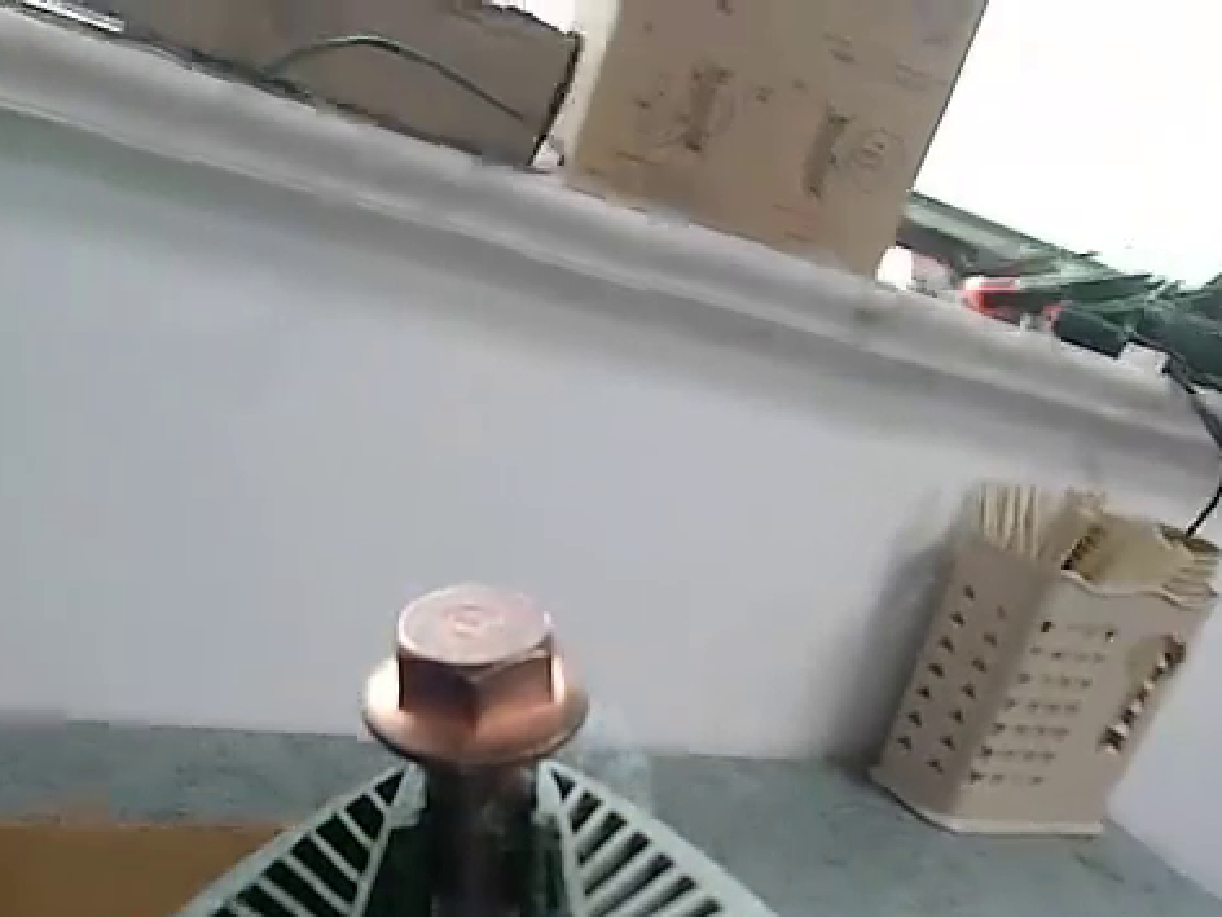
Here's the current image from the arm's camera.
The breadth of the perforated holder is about 5.5 in.
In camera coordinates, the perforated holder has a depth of 25.0 in.
